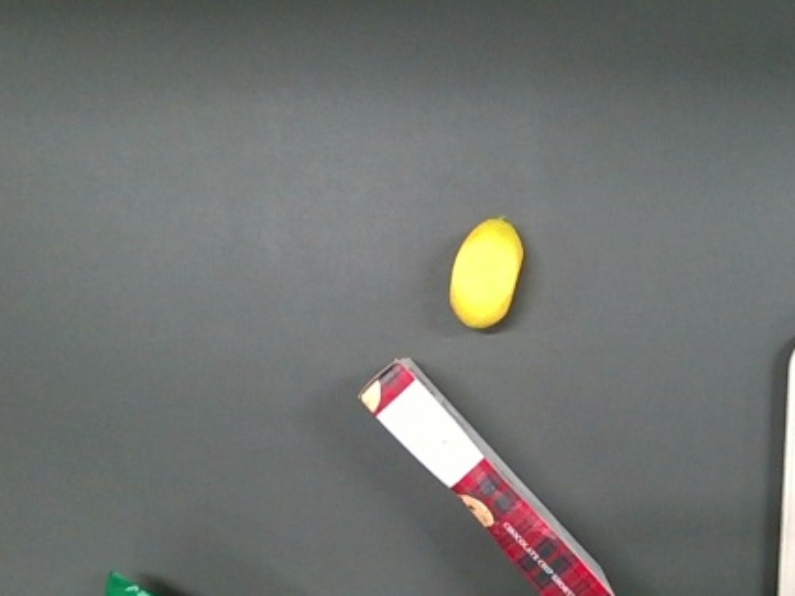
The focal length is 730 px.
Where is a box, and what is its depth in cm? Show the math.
Pixel: (404, 398)
Edge pixels: (471, 513), (512, 475)
Span in the image = √((512 - 471)² + (513 - 475)²) = 56 px
Real span ≈ 4.1 cm
Depth = focal length × real span / span in the image = 730 × 4.1 / 56 = 53.4 cm
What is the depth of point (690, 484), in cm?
59.5
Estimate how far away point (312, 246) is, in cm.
58.8
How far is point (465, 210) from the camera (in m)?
0.579
